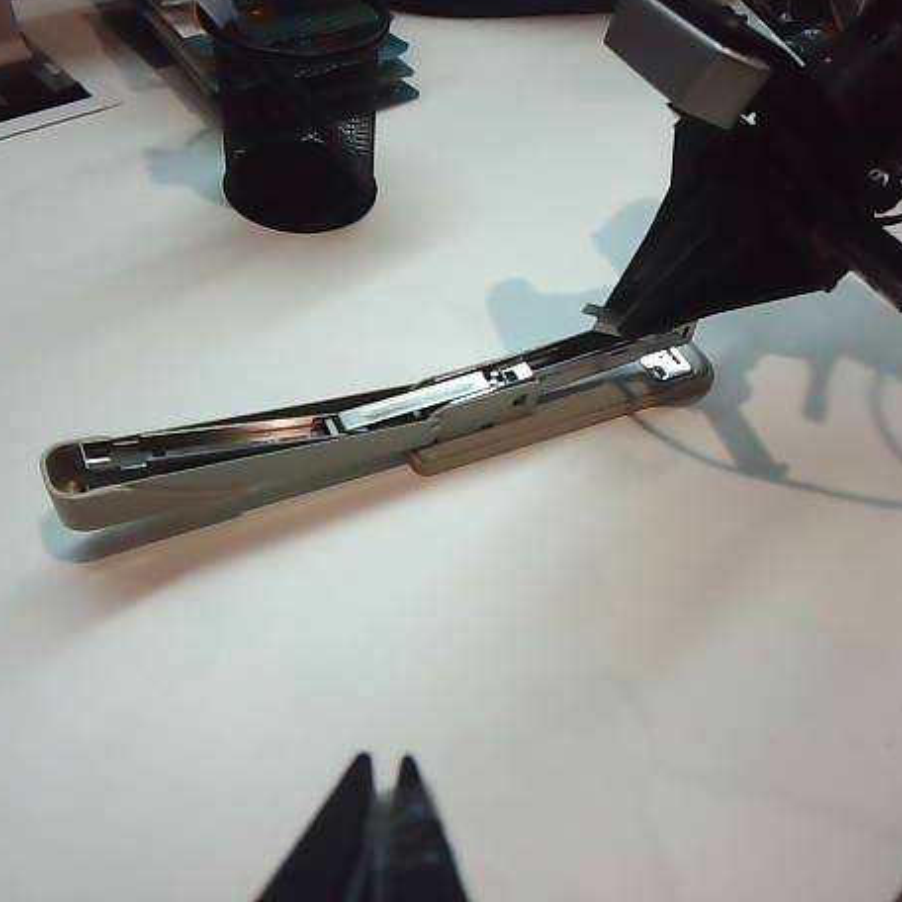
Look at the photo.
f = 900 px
Input: Quick one: in the hand's frame, is the dark cup up or down from the tool line, and how far?
Output: Up 2.4 centimeters.
Input: From the tips of the fingers, how far forward along the approach axis is the dark cup?
Output: Roughly 39.7 centimeters.
Input: How far is the dark cup displaced sideways from the gripper fingers?
Output: Left 7.7 centimeters.
